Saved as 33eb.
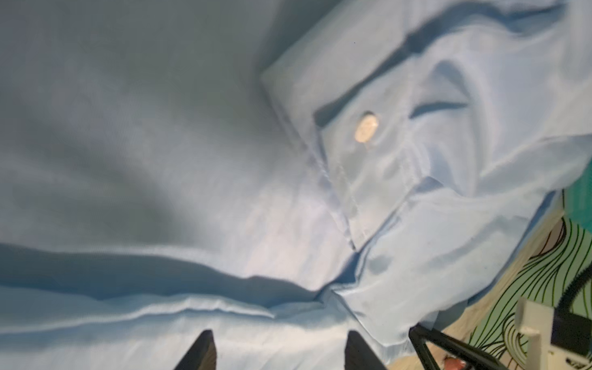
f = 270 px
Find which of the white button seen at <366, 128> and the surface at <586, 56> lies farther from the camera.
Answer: the surface at <586, 56>
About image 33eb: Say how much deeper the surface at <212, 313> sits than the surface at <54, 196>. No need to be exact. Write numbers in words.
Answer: six centimetres
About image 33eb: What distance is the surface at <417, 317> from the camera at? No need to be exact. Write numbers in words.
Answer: twenty-nine centimetres
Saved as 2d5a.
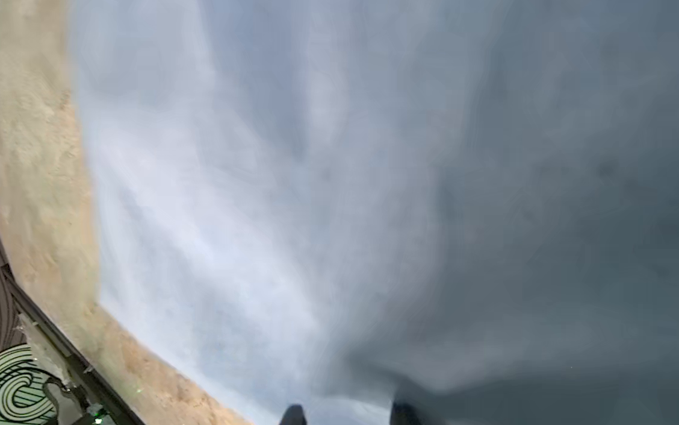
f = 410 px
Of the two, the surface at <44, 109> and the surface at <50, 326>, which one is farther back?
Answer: the surface at <50, 326>
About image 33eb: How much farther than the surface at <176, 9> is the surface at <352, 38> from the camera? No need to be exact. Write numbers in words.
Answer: two centimetres
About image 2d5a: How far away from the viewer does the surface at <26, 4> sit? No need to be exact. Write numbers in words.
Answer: twenty-four centimetres
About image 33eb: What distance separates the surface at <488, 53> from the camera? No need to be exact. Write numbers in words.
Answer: twelve centimetres
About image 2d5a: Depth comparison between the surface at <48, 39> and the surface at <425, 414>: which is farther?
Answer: the surface at <48, 39>
